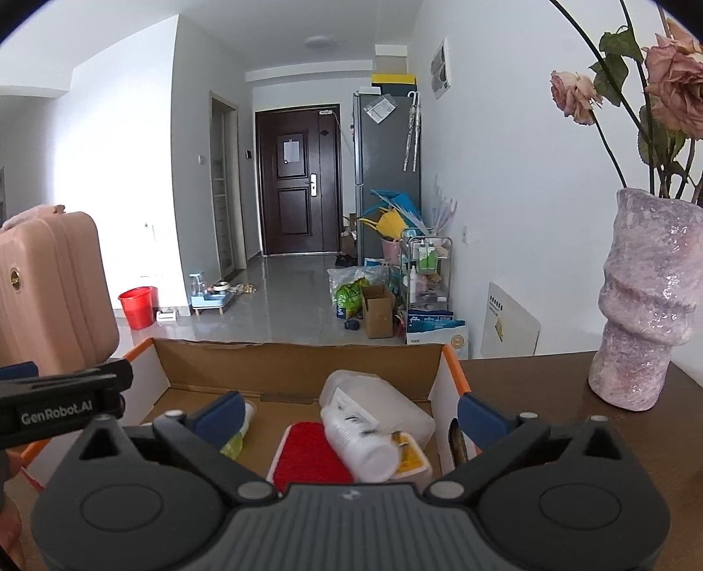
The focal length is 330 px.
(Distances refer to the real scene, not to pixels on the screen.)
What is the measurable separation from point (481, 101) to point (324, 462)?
1473mm

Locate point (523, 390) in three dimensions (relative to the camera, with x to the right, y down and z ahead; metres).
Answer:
(0.195, 0.083, 0.331)

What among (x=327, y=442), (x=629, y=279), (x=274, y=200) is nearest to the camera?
(x=327, y=442)

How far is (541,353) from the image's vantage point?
2.749ft

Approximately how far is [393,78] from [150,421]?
3033 mm

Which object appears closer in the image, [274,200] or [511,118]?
[511,118]

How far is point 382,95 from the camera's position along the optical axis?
223.7 centimetres

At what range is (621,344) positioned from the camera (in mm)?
267

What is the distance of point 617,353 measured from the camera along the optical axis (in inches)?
10.70

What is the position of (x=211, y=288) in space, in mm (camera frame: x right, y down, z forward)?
(-1240, -256, 2693)

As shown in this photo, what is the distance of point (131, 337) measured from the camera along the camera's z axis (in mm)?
2241

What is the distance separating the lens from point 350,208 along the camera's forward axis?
4.246m

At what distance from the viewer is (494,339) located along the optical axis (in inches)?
46.26

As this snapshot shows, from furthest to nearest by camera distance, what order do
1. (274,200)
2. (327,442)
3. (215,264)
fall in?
(274,200) > (215,264) > (327,442)

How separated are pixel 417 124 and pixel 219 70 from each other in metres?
2.214

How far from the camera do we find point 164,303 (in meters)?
2.485

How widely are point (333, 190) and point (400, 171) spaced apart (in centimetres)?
184.2

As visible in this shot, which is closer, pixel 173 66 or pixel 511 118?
pixel 511 118

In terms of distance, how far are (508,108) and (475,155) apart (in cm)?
39.6

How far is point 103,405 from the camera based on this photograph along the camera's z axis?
0.372ft

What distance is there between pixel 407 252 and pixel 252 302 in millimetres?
1613

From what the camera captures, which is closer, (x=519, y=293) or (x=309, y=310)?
(x=519, y=293)

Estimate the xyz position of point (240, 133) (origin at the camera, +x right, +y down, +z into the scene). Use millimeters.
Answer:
(-1366, -2233, 3346)
